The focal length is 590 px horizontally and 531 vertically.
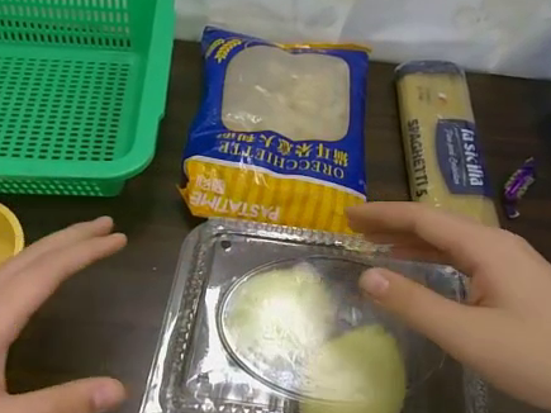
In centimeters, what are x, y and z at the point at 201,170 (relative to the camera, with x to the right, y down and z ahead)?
(-6.3, -3.4, 49.7)

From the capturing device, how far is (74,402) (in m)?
0.303

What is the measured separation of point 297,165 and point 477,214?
0.169m

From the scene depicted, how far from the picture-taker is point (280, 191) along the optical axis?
1.644ft

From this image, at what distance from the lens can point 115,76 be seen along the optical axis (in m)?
0.602

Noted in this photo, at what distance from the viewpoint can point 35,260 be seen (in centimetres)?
31.5

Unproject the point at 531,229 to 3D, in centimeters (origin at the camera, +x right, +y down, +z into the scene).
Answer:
(24.3, 2.3, 56.5)

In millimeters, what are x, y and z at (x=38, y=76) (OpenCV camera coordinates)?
(-242, -148, 587)

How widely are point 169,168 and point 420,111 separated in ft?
0.845

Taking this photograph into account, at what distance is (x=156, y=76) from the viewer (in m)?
0.474

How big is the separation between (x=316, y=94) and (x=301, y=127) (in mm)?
52

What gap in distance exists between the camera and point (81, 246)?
33.1 centimetres

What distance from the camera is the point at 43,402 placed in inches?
11.57

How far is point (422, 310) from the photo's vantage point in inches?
11.80

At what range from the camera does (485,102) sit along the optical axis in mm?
683

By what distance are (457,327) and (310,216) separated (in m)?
0.236

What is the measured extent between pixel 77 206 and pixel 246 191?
0.155 m

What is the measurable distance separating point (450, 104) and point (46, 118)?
405 millimetres
